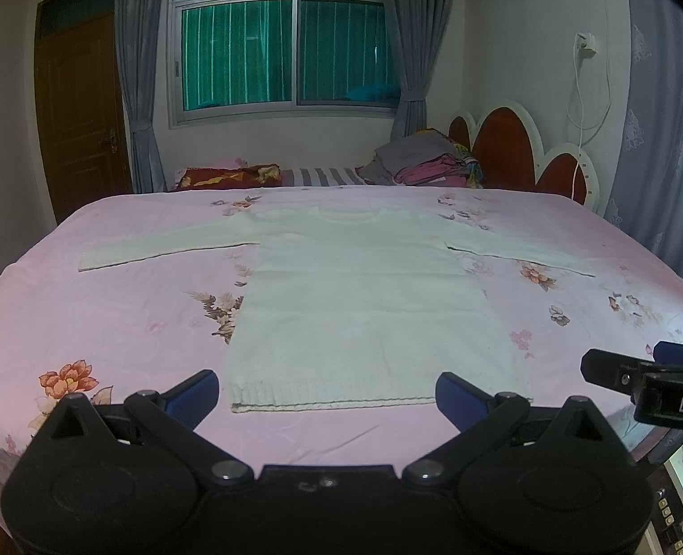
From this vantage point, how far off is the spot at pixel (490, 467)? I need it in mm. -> The spot at pixel (490, 467) sits about 55 millimetres away.
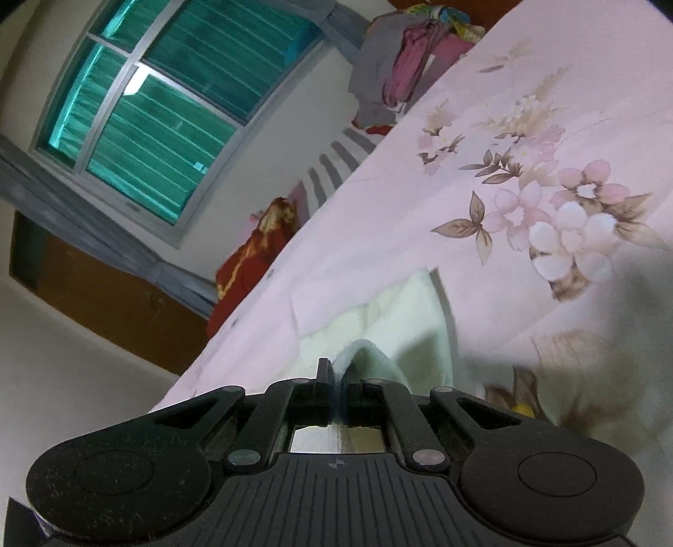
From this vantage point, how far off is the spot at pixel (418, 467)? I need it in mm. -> The spot at pixel (418, 467) sits about 53 millimetres away.
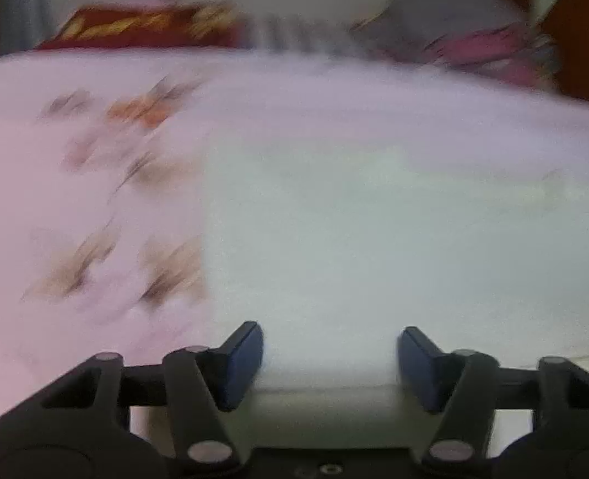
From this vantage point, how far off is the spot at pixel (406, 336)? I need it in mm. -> The spot at pixel (406, 336) sits about 141 millimetres away.
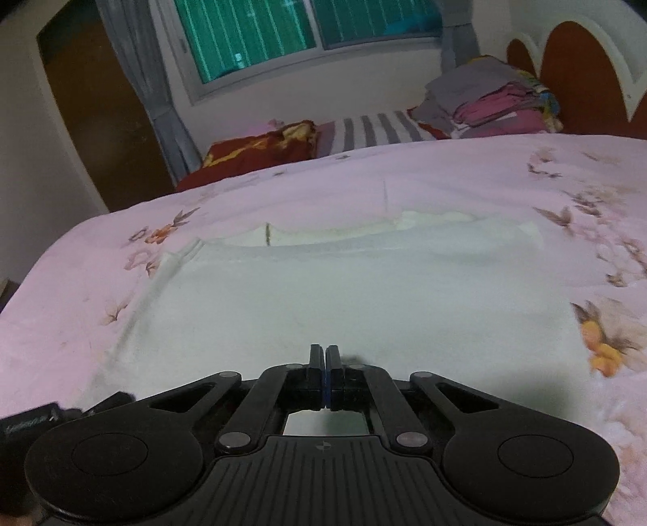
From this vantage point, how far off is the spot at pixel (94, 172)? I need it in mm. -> The spot at pixel (94, 172) sits about 1785 millimetres away.
